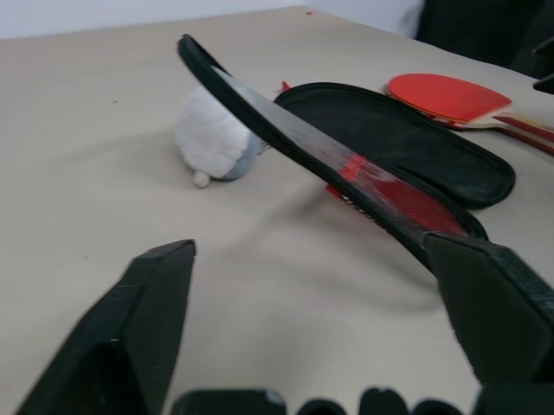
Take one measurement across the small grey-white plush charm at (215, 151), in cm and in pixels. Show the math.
Actual size ≈ 5.5 cm
Edges: (179, 118), (242, 175)
Size in pixels = √((242 − 179)² + (175 − 118)²) = 85 px
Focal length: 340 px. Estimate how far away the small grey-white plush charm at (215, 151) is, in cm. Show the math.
Depth = focal length × actual size / size in pixels = 340 × 5.5 / 85 = 22.0 cm
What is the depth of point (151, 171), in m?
0.257
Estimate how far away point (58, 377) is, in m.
0.053
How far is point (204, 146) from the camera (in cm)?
21.9
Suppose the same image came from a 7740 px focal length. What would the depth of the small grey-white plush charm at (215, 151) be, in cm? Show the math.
Depth = focal length × actual size / size in pixels = 7740 × 5.5 / 85 = 500.8 cm
